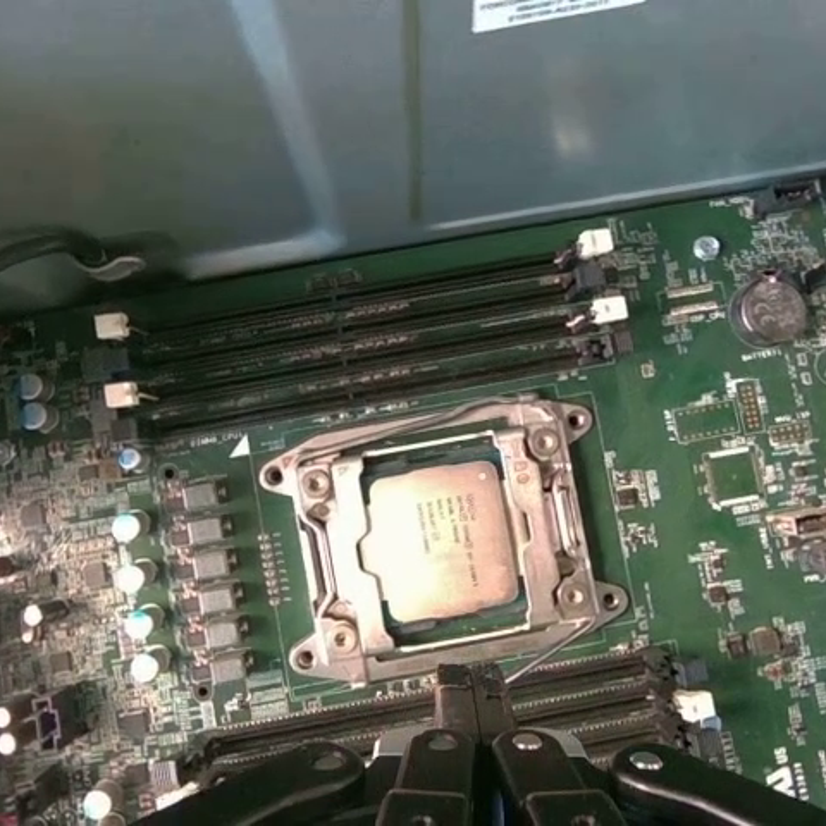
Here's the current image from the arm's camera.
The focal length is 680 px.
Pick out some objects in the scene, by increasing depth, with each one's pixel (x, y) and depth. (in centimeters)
- silver capacitor: [36, 615], 19.3 cm
- silver capacitor: [105, 797], 19.3 cm
- silver CPU processor: [456, 534], 20.0 cm
- metal CPU socket bracket: [530, 437], 20.4 cm

